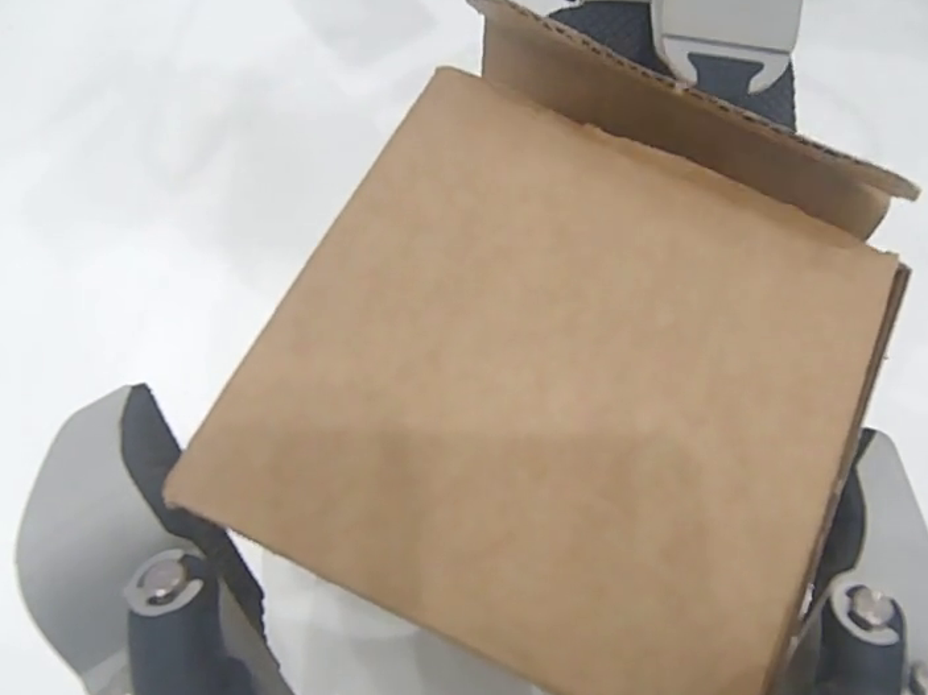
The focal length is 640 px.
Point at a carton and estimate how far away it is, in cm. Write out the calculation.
Pixel: (555, 396)
Edges: (319, 244), (839, 489)
Size in pixels = sqrt((839 - 319)^2 + (489 - 244)^2) = 575 px
Actual size: about 8.4 cm
Distance from the camera = focal length * actual size / size in pixels = 640 * 8.4 / 575 = 9.3 cm
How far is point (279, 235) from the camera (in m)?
0.181
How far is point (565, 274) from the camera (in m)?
0.093
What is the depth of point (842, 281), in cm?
9.9
